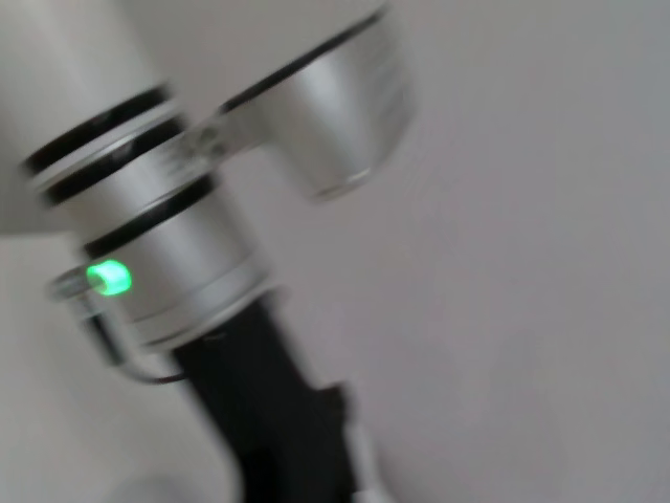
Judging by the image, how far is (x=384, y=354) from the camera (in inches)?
21.91

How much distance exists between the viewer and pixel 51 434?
0.476 meters

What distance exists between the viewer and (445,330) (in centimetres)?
50.8

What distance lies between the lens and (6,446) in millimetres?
455

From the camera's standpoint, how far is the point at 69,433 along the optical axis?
481 mm

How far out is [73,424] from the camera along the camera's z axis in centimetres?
48.9

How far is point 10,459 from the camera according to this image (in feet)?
1.469

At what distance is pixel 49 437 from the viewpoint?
47.3 centimetres
